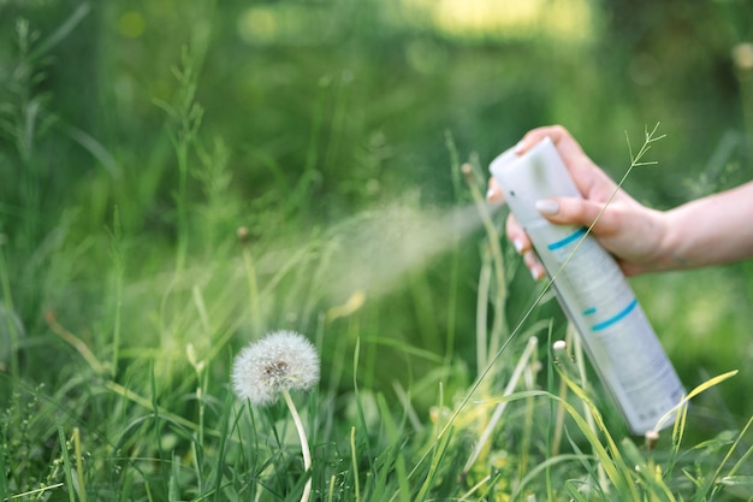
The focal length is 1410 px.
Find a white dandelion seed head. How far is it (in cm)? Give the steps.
Pixel: (274, 367)
Opposite edges: (232, 384), (315, 350)
Size in pixels = √((315 - 232)² + (384 - 350)²) = 90 px
Actual size ≈ 4.9 cm
Distance from the camera = focal length × actual size / size in pixels = 1410 × 4.9 / 90 = 76.8 cm
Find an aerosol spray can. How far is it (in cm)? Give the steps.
Pixel: (591, 291)
Opposite edges: (511, 152), (665, 424)
Size in pixels = √((665 - 511)² + (424 - 152)²) = 313 px
Actual size ≈ 20.0 cm
Distance from the camera = focal length × actual size / size in pixels = 1410 × 20.0 / 313 = 90.1 cm
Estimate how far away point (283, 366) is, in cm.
77.5
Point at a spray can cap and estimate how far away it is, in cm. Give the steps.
Pixel: (532, 178)
Opposite edges: (503, 190), (564, 166)
Size in pixels = √((564 - 503)² + (190 - 166)²) = 66 px
Actual size ≈ 4.1 cm
Distance from the camera = focal length × actual size / size in pixels = 1410 × 4.1 / 66 = 87.6 cm
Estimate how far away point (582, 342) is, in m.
0.93
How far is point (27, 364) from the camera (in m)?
0.98
